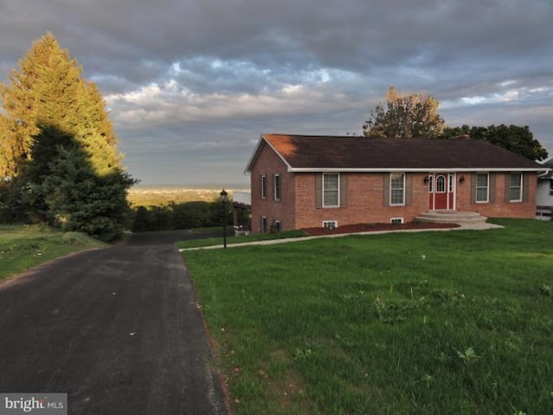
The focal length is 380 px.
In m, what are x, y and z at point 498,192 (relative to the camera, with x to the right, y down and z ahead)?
(13.05, -0.89, 22.09)

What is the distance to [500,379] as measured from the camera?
11.6 ft

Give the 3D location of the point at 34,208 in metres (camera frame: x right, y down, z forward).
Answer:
(-18.14, 0.10, 28.30)

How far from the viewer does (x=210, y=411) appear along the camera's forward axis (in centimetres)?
335

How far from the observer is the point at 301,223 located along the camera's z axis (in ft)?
60.9

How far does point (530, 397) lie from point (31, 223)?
3426cm

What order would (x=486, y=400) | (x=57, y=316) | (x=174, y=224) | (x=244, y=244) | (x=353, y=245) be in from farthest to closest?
(x=174, y=224) → (x=244, y=244) → (x=353, y=245) → (x=57, y=316) → (x=486, y=400)

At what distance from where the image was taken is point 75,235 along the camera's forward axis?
19.7m

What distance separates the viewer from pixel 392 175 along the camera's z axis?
20.0m

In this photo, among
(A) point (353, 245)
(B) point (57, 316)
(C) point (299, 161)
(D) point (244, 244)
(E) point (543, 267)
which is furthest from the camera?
(C) point (299, 161)

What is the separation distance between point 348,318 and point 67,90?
95.1 ft

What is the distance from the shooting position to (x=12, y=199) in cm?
2989

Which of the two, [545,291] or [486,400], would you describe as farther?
[545,291]

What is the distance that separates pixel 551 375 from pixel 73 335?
223 inches

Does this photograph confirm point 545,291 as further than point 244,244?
No

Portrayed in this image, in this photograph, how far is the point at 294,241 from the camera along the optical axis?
1499 cm

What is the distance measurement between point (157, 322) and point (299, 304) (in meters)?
2.21

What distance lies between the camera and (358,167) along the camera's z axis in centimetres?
1911

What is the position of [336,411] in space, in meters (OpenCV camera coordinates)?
(0.51, 1.73, 3.19)

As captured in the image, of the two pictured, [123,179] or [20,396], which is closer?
[20,396]

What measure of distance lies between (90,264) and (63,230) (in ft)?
49.5

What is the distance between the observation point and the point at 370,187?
19609 millimetres

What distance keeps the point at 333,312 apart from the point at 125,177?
2397 cm
